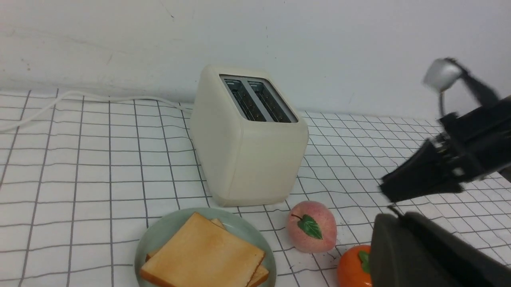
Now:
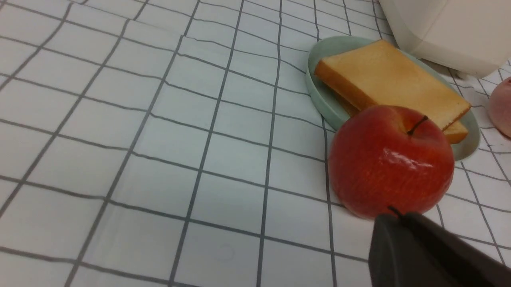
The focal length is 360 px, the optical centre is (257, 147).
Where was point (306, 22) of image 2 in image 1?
[135, 201]
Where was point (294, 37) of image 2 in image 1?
[125, 227]
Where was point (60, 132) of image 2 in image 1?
out of view
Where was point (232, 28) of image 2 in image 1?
[66, 247]
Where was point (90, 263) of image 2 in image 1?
out of view
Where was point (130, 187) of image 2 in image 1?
out of view
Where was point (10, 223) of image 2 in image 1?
out of view
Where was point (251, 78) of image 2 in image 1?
out of view
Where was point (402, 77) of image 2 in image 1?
[211, 251]
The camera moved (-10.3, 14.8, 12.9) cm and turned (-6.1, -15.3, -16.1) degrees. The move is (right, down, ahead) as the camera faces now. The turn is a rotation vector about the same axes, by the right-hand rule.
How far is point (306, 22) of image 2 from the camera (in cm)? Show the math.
Same point in image 1: (135, 201)
Lens distortion: small
With the camera's turn undone = (135, 201) rotated by (6.1, 15.3, 16.1) degrees = (231, 140)
Shift in y = 140 - 22 = 118 px
Pixels from centre = 140 - 147 = -7 px
Depth = (focal length * move down - pixels from centre * move ahead) / shift = (360 * 14.8 - (-7) * 12.9) / 118 = (5328 - (-90.3)) / 118 = 5418.3 / 118 = 45.9 cm
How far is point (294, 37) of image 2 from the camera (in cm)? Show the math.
Same point in image 1: (125, 227)
Lens distortion: small
With the camera's turn undone = (125, 227) rotated by (6.1, 15.3, 16.1) degrees = (216, 160)
Shift in y = 160 - 37 = 123 px
Pixels from centre = 160 - 147 = 13 px
Depth = (focal length * move down - pixels from centre * move ahead) / shift = (360 * 14.8 - 13 * 12.9) / 123 = (5328 - 167.7) / 123 = 5160.3 / 123 = 42.0 cm
